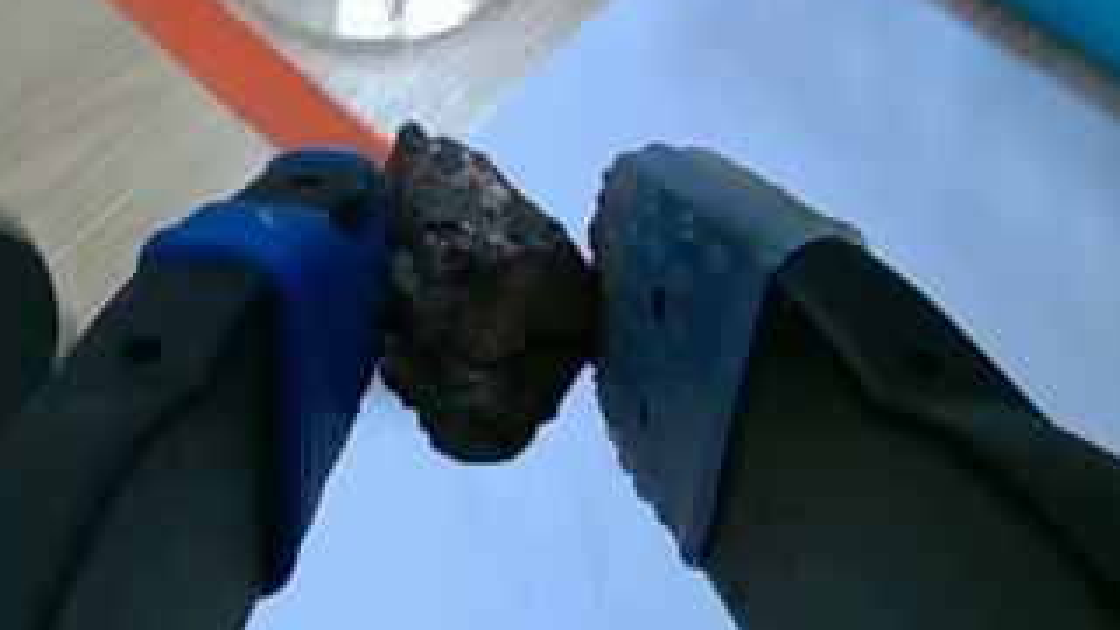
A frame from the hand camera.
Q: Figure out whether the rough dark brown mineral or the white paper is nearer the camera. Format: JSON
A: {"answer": "rough dark brown mineral"}
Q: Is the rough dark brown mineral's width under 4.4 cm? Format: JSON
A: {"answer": true}
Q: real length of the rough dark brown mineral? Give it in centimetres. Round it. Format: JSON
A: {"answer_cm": 3}
